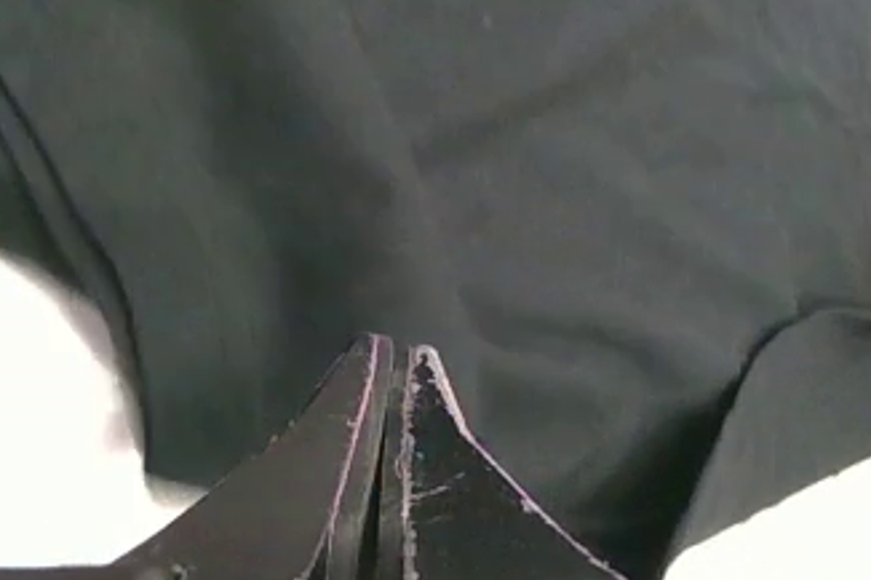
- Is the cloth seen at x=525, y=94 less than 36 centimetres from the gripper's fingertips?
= yes
